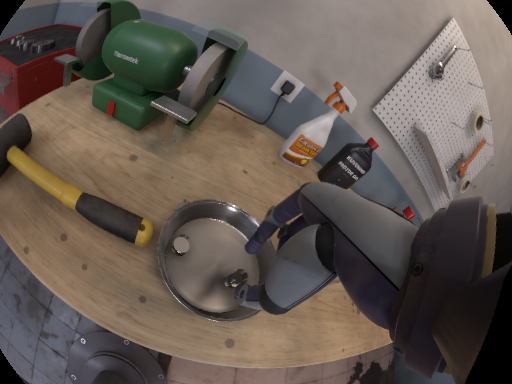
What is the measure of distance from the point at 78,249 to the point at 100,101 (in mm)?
273

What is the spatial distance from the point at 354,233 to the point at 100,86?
416mm

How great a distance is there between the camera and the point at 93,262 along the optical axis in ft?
0.423

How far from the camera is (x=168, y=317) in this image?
14.5 cm

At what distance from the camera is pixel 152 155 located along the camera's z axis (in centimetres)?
26.5

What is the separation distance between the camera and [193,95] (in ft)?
0.718

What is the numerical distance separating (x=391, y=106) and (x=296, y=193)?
623 mm

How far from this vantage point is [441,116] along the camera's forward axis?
1.345 feet

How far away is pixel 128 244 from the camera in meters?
0.168

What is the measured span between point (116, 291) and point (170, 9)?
75.4 cm

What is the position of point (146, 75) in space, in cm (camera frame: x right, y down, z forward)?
(-17.3, -18.4, 20.8)

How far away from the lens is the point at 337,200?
0.279 feet

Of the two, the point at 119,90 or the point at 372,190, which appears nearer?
the point at 119,90

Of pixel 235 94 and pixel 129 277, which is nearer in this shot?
pixel 129 277

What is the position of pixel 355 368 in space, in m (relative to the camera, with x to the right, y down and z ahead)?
(1.008, 1.788, 0.995)

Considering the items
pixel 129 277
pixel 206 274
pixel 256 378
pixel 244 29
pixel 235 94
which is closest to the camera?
pixel 129 277

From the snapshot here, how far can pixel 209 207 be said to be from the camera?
0.232 meters

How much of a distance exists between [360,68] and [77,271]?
2.566 feet

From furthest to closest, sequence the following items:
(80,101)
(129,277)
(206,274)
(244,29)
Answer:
(244,29) → (80,101) → (206,274) → (129,277)

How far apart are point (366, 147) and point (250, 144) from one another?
1.167 ft

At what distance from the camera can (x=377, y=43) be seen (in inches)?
13.62

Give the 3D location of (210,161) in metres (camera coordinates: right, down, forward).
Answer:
(-0.087, -0.059, 0.337)

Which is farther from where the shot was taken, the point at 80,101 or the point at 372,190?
the point at 372,190
